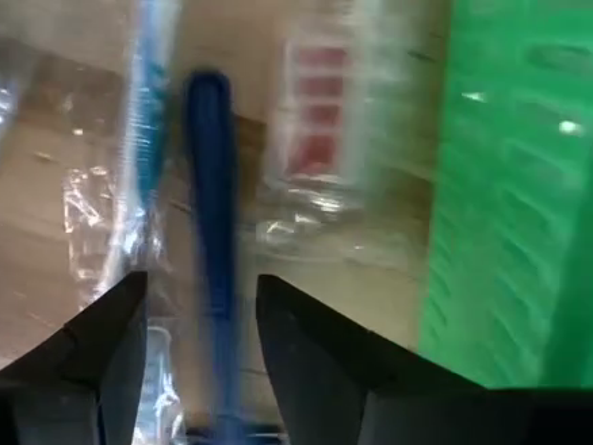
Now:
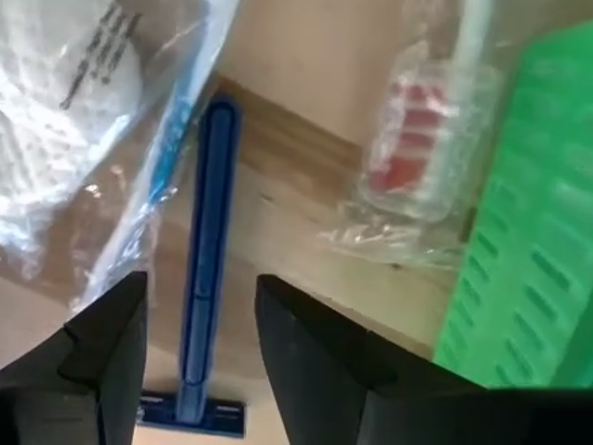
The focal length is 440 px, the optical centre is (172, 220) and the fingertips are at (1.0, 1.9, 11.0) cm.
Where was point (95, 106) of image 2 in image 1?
out of view
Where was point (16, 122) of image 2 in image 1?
out of view
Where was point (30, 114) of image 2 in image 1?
out of view
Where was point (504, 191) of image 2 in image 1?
[451, 158]
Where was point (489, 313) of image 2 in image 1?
[460, 306]
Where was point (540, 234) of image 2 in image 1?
[498, 207]
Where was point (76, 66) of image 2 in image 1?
out of view
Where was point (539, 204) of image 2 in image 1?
[492, 172]
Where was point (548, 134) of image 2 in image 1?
[492, 84]
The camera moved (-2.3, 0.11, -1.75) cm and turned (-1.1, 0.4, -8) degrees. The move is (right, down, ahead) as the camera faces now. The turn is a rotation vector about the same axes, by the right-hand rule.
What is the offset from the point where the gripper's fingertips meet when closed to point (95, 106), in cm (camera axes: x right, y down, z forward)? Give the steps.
Match in image 1: out of view, so can't triangulate
Depth ≈ 9.4 cm
Right of the camera = (x - centre x) × depth / focal length = (95 - 172) × 9.4 / 440 = -1.6 cm
Down from the camera = (y - centre y) × depth / focal length = (106 - 220) × 9.4 / 440 = -2.4 cm
Offset = (right, down, depth) - fingertips = (-1.6, -2.4, 9.4) - (1.0, 1.9, 11.0) = (-2.6, -4.3, -1.6) cm
Between the fingers? no
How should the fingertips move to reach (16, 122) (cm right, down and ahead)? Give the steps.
Match in image 1: out of view, so can't triangulate
Depth ≈ 9.4 cm
Right of the camera = (x - centre x) × depth / focal length = (16 - 172) × 9.4 / 440 = -3.3 cm
Down from the camera = (y - centre y) × depth / focal length = (122 - 220) × 9.4 / 440 = -2.1 cm
Offset = (right, down, depth) - fingertips = (-3.3, -2.1, 9.4) - (1.0, 1.9, 11.0) = (-4.3, -4.0, -1.6) cm
Between the fingers? no
